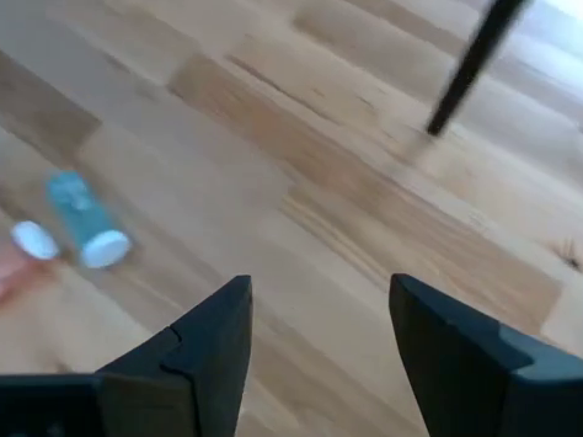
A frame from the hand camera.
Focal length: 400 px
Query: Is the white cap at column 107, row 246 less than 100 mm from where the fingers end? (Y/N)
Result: N
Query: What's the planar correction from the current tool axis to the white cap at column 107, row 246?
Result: 118 mm to the left and 41 mm down
